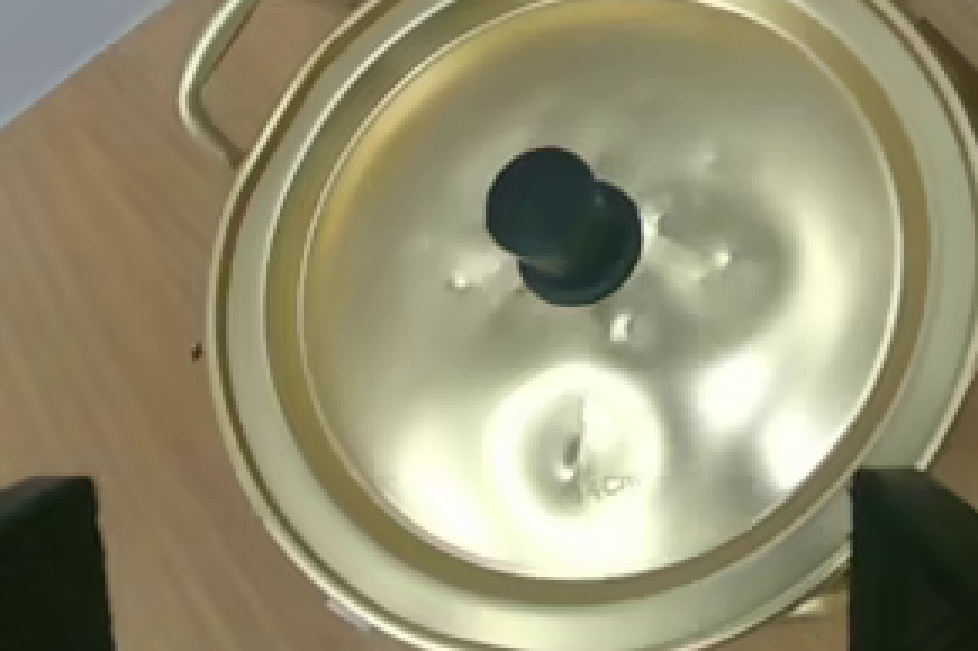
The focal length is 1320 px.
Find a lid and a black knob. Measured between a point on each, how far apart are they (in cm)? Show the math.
Lid: pixel (662, 372), depth ≈ 26.3 cm
Black knob: pixel (561, 224), depth ≈ 25.1 cm
Offset in the image plane ≈ 3.6 cm
Depth offset = 26.3 - 25.1 = 1.2 cm
Distance = √(offset in the image plane² + depth offset²) = √(3.6² + 1.2²) = 3.8 cm
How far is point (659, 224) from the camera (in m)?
0.273
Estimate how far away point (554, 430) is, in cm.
26.6
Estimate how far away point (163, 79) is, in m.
0.422
